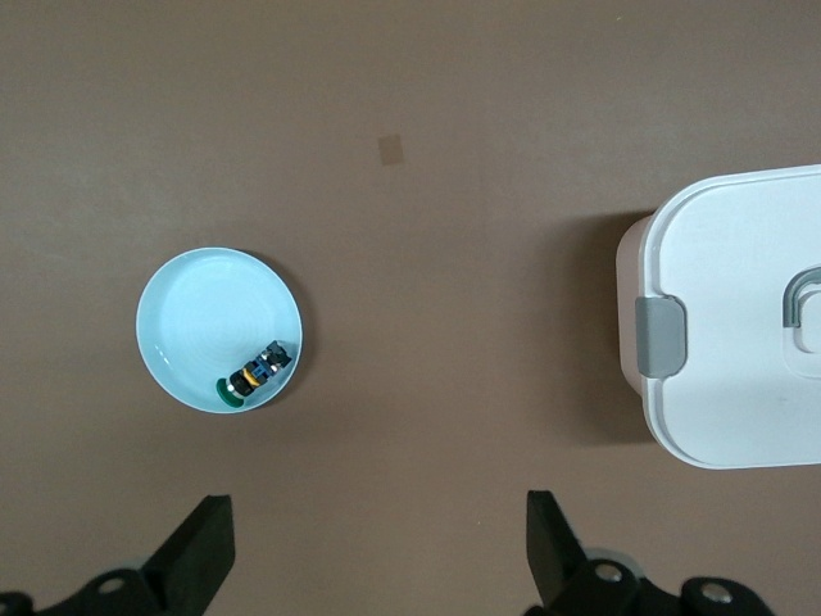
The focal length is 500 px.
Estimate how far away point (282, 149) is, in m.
0.53
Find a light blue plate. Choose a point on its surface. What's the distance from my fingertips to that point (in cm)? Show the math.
Where the fingertips would meet: pixel (383, 501), depth: about 16.4 cm
Light blue plate: pixel (214, 304), depth: about 55.3 cm
Forward = object depth - fingertip depth = 55.3 - 16.4 = 38.9 cm
Right of the fingertips: about -21.2 cm
Down from the fingertips: about -7.2 cm
Straight-line distance = sqrt(forward^2 + right^2 + down^2) = sqrt(38.9^2 + (-21.2)^2 + (-7.2)^2) = 44.9 cm
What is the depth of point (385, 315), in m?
0.55
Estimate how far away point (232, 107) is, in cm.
52.2
